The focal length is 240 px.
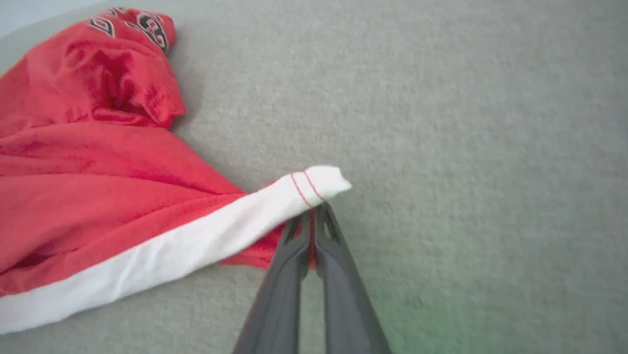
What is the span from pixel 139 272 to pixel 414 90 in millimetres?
168

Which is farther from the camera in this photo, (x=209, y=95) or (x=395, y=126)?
(x=209, y=95)

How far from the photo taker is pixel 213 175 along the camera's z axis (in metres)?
0.13

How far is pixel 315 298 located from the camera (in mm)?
106

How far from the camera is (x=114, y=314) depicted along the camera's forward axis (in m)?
0.12

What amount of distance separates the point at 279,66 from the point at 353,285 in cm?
14.4

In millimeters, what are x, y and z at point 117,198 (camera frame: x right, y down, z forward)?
(-99, 12, 121)

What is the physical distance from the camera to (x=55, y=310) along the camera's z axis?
0.12m

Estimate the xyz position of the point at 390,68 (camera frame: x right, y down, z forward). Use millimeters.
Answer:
(47, -63, 142)

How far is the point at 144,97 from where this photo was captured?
0.471 ft

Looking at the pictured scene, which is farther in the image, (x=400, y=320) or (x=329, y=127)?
(x=329, y=127)

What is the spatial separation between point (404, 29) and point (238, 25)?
12.7 cm

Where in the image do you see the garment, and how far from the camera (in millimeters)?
(98, 196), 123 millimeters

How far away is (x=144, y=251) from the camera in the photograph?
11.1cm

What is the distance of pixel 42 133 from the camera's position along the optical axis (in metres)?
0.13

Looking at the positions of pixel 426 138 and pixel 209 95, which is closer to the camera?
pixel 426 138

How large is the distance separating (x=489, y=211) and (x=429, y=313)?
0.164ft

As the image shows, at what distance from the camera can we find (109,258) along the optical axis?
0.12 meters
